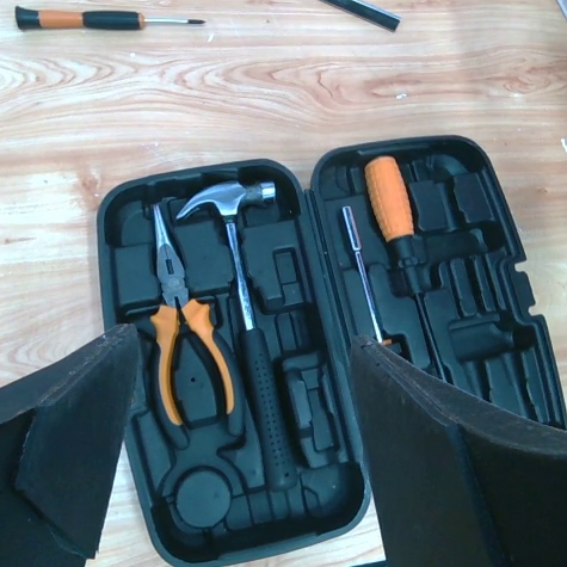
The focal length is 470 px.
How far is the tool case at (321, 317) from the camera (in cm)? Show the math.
Real span ≈ 23.0 cm
Opposite edges: (291, 173), (364, 513)
Span in pixels = √((364 − 291)² + (513 − 173)²) = 348 px
Distance from the camera = focal length × real span / span in pixels = 470 × 23.0 / 348 = 31.1 cm
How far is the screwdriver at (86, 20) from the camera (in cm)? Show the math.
Real span ≈ 12.9 cm
Opposite edges: (15, 17), (187, 25)
Span in pixels = √((187 − 15)² + (25 − 17)²) = 172 px
Distance from the camera = focal length × real span / span in pixels = 470 × 12.9 / 172 = 35.2 cm
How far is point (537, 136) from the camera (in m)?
0.400
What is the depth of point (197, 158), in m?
0.358
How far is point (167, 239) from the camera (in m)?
0.321
